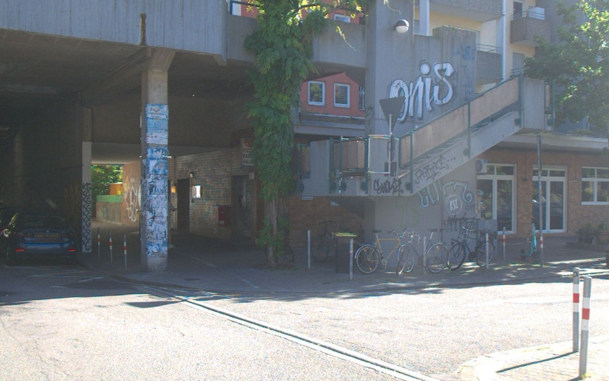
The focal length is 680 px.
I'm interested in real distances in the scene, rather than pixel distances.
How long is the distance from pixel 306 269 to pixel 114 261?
20.0ft

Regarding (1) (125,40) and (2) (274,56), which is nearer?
(1) (125,40)

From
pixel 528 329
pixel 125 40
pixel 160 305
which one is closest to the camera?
pixel 528 329

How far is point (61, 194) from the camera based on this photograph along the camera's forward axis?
2604 centimetres

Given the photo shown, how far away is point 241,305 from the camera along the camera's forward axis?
11.5 meters

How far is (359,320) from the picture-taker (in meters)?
9.77

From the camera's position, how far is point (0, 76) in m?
19.3

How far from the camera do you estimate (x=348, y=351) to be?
306 inches

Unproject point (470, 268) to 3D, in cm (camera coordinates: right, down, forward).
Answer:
(429, 190, 1732)

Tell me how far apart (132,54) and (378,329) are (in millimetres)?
10282

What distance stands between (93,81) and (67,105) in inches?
206

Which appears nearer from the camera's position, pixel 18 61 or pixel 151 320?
pixel 151 320

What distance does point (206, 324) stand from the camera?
9.77m

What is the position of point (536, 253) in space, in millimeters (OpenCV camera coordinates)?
(6549, 1689, 18901)

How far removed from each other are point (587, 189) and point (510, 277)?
18.0m

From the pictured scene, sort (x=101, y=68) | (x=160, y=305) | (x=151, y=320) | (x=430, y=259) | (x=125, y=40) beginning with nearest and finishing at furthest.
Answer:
(x=151, y=320) < (x=160, y=305) < (x=125, y=40) < (x=430, y=259) < (x=101, y=68)

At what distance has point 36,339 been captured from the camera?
28.7 feet

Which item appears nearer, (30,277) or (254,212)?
(30,277)

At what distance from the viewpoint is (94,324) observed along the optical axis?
9.98m

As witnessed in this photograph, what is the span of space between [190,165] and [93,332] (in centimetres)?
2015

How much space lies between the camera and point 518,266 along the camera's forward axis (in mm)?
17474

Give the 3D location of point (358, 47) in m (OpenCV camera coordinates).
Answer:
(1.39, -3.52, 17.54)

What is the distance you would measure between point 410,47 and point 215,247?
9.27 metres
